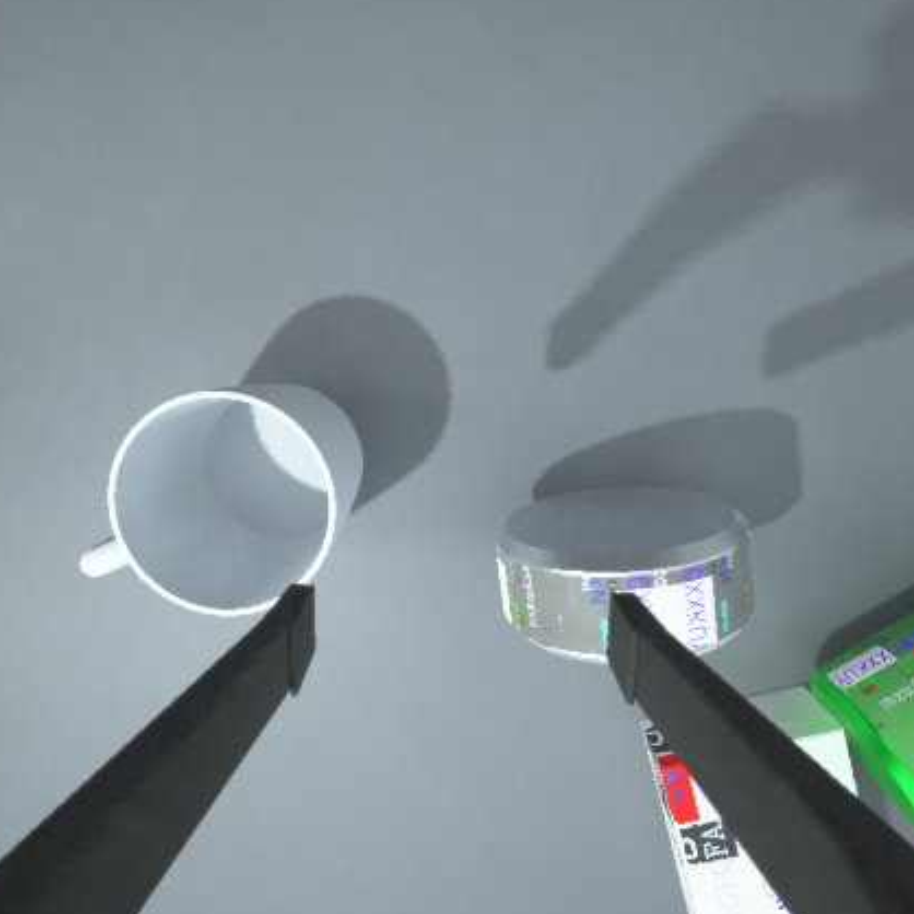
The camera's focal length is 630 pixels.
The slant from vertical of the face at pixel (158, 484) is 2°.
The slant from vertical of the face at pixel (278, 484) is 90°.
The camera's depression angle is 79°.
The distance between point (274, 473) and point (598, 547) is 0.138 meters.
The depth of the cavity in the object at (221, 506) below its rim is 0.064 meters.
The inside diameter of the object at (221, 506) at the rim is 0.069 meters.
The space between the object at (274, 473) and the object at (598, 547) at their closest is 0.054 meters.
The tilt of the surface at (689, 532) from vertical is 1°.
